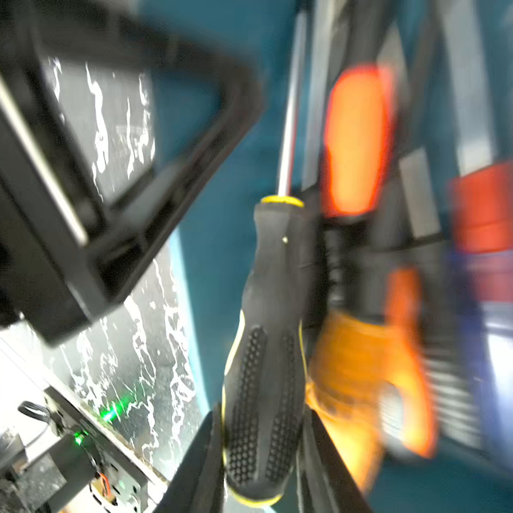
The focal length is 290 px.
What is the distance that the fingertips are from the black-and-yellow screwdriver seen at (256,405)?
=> About 1.5 cm.
